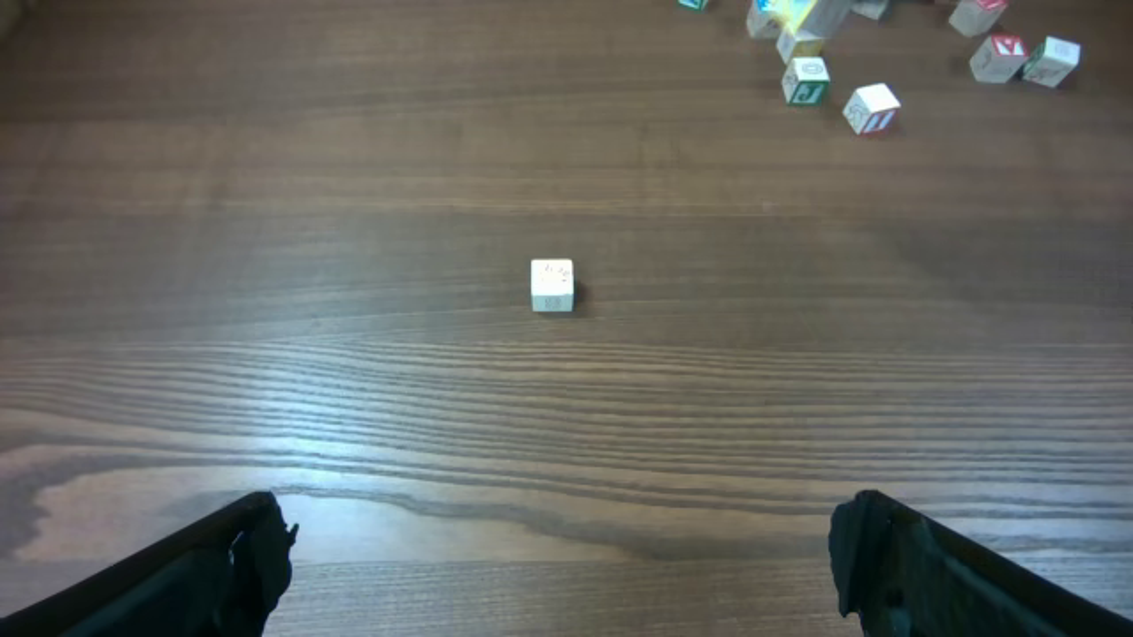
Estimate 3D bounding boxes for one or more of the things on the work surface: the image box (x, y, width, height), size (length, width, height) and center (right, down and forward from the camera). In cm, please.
1. small white cube: [531, 258, 43, 53], [3.2, 3.0, 3.2], [-1.0, -2.2, 43.2] cm

